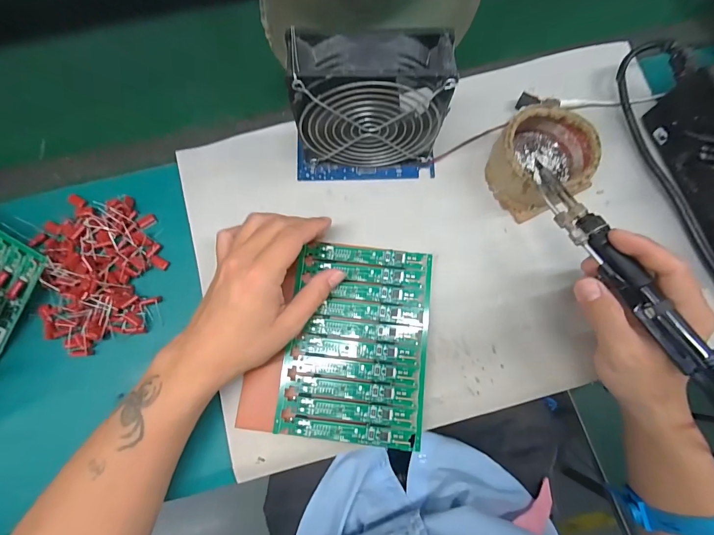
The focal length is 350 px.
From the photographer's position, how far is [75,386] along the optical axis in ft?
1.002

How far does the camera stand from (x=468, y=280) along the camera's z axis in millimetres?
332

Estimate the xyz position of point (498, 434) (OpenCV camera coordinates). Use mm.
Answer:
(184, 218, 458)

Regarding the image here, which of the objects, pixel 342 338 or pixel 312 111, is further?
pixel 342 338

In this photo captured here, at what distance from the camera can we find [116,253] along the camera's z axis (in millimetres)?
325

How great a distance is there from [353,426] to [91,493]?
18.5 centimetres

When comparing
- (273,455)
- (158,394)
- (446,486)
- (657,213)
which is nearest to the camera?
(158,394)

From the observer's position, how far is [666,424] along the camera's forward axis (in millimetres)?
263

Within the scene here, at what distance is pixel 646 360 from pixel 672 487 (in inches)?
4.81

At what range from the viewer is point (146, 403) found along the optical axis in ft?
0.825

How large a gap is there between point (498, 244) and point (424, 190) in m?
0.089

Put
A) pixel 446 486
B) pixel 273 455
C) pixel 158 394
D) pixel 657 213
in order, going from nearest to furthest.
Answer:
pixel 158 394
pixel 273 455
pixel 657 213
pixel 446 486

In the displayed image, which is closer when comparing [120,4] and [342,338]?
[342,338]

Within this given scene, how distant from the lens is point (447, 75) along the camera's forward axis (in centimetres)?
23.9

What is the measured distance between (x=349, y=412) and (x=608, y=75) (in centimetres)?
42.2

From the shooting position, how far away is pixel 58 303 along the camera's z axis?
0.314 m

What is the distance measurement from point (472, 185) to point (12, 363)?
45.3 cm

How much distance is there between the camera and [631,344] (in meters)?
0.243

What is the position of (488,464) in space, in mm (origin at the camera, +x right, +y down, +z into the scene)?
(164, 247, 442)

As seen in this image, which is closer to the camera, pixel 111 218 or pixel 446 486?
pixel 111 218

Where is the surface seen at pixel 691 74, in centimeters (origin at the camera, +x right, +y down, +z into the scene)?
(29.9, -17.3, 31.6)

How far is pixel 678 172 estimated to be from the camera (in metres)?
0.337

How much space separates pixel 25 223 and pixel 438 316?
0.392m
